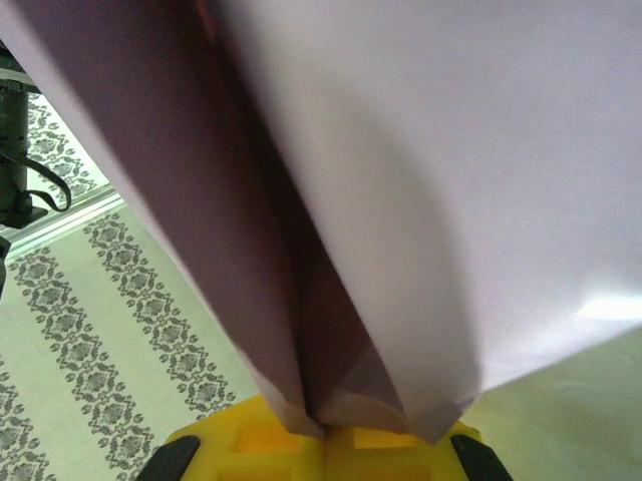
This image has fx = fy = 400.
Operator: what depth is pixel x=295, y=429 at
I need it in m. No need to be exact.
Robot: ~0.07 meters
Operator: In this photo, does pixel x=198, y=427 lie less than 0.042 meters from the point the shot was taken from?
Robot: no
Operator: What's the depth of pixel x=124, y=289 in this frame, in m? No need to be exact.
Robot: ~0.71 meters
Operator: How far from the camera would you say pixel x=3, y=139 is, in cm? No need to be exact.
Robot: ~29 centimeters
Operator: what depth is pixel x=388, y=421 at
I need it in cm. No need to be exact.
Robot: ~7 centimeters
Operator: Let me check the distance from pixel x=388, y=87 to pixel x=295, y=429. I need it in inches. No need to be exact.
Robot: ~2 inches
